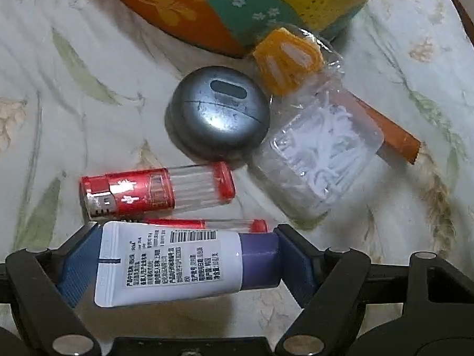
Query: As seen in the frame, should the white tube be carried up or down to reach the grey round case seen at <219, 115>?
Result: up
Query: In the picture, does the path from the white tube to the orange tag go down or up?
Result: up
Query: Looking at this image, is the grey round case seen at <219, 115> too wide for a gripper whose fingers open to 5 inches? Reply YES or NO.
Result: NO
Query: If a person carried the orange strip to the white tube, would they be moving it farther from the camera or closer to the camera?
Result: closer
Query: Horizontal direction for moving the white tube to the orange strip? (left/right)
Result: right
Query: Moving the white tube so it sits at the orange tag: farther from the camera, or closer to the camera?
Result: farther
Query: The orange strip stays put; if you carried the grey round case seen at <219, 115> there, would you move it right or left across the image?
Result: right
